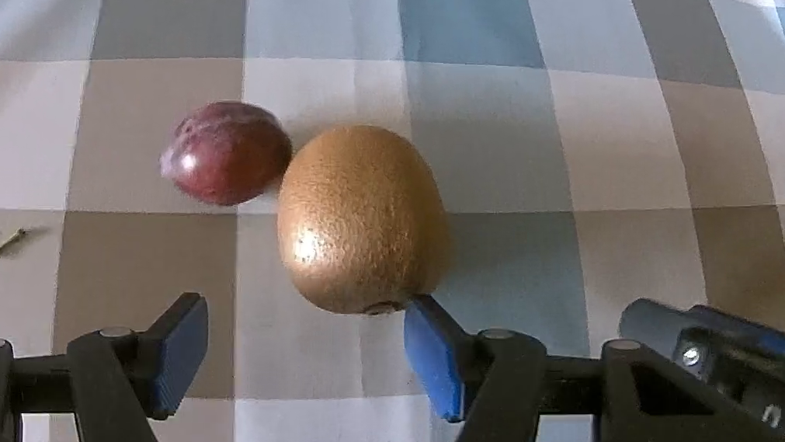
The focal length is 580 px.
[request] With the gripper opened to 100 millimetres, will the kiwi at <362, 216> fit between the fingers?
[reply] yes
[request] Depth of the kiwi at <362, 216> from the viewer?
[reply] 159 millimetres
